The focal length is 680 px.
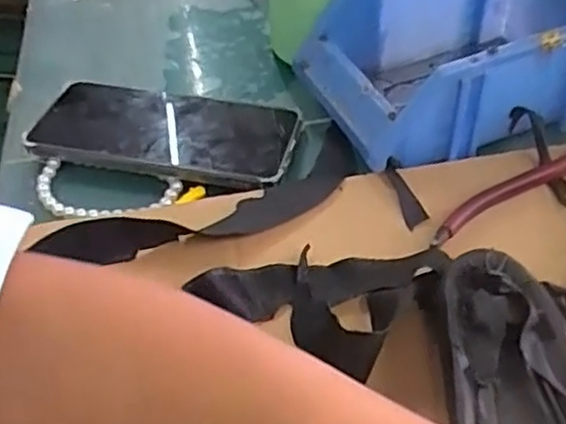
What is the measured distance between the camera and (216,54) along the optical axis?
20.45 inches

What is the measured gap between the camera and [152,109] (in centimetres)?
44.9

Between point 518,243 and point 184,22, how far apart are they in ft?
1.076

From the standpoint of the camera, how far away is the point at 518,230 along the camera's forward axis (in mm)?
374

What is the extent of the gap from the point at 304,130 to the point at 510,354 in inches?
8.62

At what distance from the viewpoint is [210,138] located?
16.77 inches

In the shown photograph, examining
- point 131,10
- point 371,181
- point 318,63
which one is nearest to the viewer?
point 371,181

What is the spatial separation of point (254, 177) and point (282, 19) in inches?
6.97

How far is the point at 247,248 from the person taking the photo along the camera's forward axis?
0.363 metres

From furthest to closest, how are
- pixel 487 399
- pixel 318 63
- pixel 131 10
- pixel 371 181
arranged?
1. pixel 131 10
2. pixel 318 63
3. pixel 371 181
4. pixel 487 399

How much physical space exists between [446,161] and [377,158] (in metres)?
0.046

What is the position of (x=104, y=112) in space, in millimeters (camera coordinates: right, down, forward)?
(-116, -65, 447)

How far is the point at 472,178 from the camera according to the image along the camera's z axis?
1.282ft

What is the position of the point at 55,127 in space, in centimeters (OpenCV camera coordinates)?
(-14.4, -5.4, 43.3)

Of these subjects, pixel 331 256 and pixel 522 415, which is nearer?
pixel 522 415

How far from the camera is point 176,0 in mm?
581

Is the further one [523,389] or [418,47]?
[418,47]

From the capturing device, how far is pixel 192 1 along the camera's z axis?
0.581 m

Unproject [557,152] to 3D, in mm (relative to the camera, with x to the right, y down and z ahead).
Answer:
(165, -36, 407)

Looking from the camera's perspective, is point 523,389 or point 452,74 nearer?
point 523,389

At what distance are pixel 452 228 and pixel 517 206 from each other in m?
0.051

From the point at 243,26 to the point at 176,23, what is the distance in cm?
5.5

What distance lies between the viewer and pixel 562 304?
0.994ft
